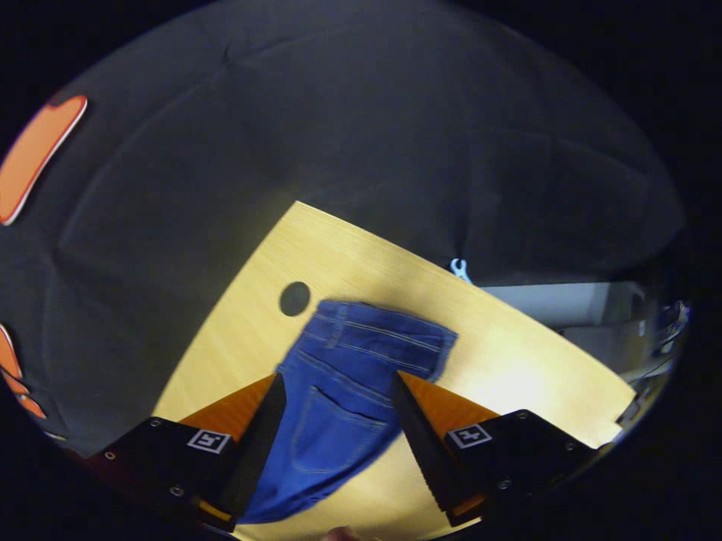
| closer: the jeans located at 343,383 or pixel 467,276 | jeans located at 343,383 |
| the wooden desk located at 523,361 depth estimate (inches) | 7 |
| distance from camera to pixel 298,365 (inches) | 10 |
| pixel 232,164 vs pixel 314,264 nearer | pixel 232,164 |
